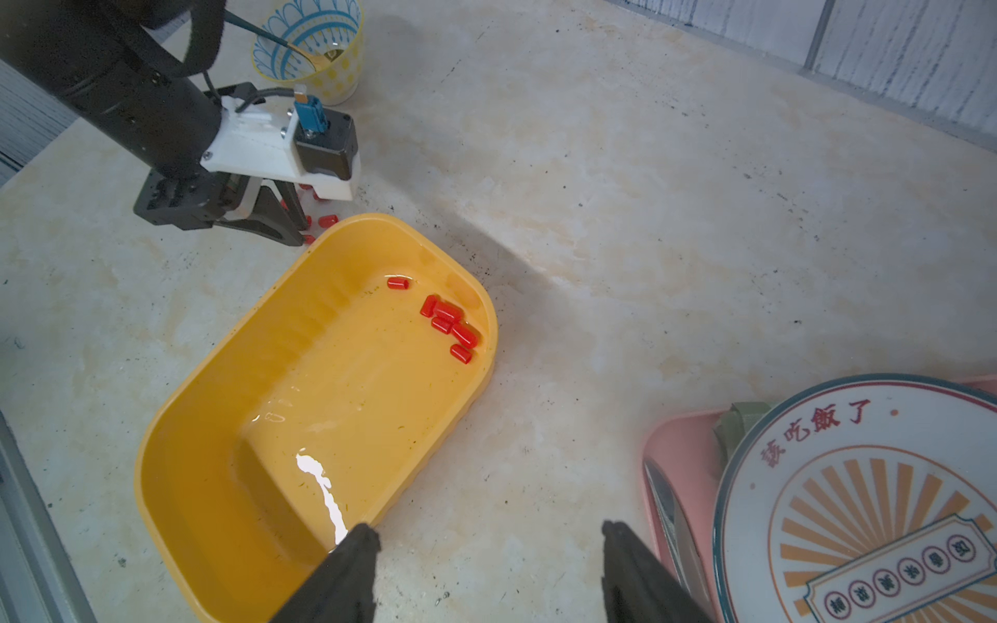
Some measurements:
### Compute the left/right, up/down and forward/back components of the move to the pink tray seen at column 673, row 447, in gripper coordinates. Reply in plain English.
The fingertips will meet the pink tray seen at column 673, row 447 after a gripper-frame move of 12.2 cm to the right, 8.5 cm down and 11.8 cm forward.

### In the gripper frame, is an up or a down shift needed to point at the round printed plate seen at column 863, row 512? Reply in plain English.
To aim directly at the round printed plate seen at column 863, row 512, the end effector must shift, in its own frame, down.

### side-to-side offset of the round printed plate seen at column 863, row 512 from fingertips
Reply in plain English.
The left/right displacement of the round printed plate seen at column 863, row 512 relative to the tool tip is 21.5 cm to the right.

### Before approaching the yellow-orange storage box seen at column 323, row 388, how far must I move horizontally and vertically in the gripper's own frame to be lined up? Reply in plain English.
Aligning the claw with the yellow-orange storage box seen at column 323, row 388 in the gripper's frame takes 14.4 cm to the left and 8.5 cm down.

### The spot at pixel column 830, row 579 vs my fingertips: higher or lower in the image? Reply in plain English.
The spot at pixel column 830, row 579 is lower in the image.

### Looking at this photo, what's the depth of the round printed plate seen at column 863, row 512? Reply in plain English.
Along the camera's viewing axis, the round printed plate seen at column 863, row 512 is 20.2 cm out.

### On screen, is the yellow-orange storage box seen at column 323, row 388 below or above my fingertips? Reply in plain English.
The yellow-orange storage box seen at column 323, row 388 appears above the fingertips in the picture.

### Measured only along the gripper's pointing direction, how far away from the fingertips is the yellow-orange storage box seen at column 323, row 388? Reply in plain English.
The remaining forward travel before the fingers are even with the yellow-orange storage box seen at column 323, row 388 is 18.0 cm.

